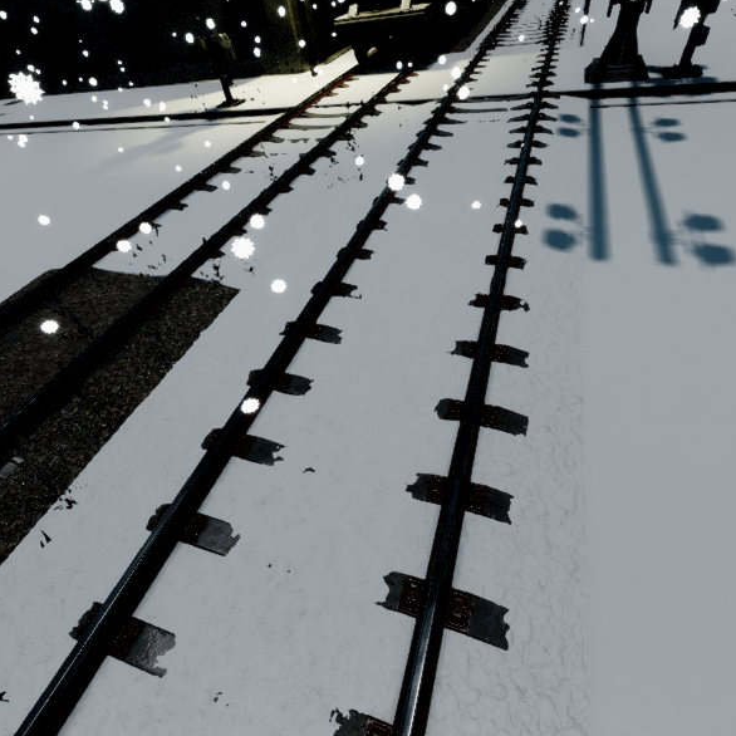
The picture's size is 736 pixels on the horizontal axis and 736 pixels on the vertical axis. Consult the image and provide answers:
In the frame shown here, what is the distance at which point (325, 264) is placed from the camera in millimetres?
5757

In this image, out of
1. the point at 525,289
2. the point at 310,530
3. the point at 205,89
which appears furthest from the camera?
the point at 205,89

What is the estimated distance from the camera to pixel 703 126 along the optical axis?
7.62m

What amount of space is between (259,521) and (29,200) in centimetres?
1150

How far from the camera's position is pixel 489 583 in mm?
2656

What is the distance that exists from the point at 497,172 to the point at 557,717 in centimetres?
734

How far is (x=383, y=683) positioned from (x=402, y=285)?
13.4ft

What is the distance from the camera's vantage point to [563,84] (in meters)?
9.77

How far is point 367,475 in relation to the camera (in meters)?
3.34

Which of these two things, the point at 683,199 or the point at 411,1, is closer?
the point at 683,199

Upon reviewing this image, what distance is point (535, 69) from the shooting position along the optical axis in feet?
36.2

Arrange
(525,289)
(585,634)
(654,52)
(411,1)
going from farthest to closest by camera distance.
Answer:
(411,1) → (654,52) → (525,289) → (585,634)

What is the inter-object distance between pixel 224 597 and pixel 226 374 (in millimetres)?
2275

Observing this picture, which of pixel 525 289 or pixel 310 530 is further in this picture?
pixel 525 289

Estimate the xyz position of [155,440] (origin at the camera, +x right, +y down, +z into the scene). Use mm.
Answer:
(-2083, 715, 4000)

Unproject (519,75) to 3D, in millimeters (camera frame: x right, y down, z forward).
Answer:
(4099, -7858, 10854)

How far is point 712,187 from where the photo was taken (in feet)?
19.8

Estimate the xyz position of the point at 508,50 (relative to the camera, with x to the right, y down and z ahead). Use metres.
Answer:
(4.57, -10.27, 13.09)

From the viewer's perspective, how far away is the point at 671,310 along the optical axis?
4.37 m

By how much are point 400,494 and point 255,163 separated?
8758 millimetres

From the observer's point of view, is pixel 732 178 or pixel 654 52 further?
pixel 654 52

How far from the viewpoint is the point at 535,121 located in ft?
27.2

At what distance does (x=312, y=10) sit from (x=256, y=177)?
11.4 meters
